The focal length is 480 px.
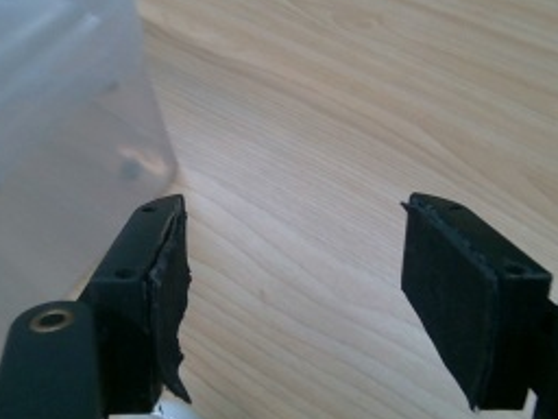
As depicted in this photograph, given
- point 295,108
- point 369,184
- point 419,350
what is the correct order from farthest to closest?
point 295,108
point 369,184
point 419,350

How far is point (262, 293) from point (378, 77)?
0.159 m

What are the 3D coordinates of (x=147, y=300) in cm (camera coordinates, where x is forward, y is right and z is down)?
(7.1, -2.0, 1.4)

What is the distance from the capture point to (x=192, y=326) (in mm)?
221

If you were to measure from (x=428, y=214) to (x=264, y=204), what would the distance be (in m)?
0.166

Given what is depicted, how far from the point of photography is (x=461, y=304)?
0.080 meters

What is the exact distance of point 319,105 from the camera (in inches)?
11.38

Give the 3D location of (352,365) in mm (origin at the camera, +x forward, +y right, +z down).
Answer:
(210, 31, 68)

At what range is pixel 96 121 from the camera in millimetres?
190

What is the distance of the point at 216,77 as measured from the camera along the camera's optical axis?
30.5cm

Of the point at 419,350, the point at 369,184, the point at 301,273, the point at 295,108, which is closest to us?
the point at 419,350

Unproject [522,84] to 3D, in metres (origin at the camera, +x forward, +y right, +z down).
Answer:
(0.292, 0.147, -0.076)

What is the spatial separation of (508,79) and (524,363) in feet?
0.868

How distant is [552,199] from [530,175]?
17 mm

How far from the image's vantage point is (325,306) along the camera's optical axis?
8.82 inches

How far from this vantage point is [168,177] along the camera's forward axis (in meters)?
0.262

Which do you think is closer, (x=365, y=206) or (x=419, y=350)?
(x=419, y=350)

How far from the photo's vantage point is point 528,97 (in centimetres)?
28.6

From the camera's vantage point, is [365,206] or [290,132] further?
[290,132]

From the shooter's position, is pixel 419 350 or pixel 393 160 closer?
pixel 419 350

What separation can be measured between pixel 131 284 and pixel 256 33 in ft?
0.947

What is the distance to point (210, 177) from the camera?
0.868 feet

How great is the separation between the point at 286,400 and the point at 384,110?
0.567 ft
